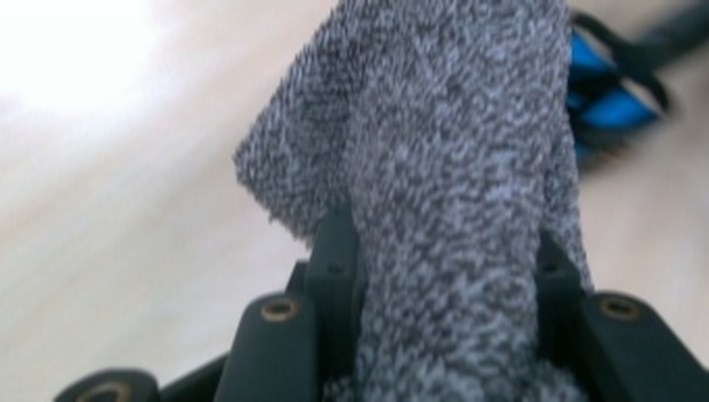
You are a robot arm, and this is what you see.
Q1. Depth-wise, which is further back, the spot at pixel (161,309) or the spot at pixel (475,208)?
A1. The spot at pixel (161,309).

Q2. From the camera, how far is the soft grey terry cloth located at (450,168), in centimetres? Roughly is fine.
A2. ~7 centimetres.

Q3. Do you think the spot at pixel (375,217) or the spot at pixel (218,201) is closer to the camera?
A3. The spot at pixel (375,217).

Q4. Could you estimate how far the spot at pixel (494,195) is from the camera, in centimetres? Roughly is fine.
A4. ~7 centimetres.

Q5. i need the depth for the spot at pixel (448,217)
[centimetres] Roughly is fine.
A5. ~7 centimetres.

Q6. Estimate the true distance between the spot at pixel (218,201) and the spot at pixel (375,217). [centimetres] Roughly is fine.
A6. ~11 centimetres.

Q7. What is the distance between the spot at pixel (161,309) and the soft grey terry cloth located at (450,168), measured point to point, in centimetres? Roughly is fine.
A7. ~12 centimetres.

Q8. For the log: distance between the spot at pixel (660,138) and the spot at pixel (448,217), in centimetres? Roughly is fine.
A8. ~20 centimetres.

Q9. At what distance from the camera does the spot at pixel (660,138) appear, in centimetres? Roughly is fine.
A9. ~21 centimetres.

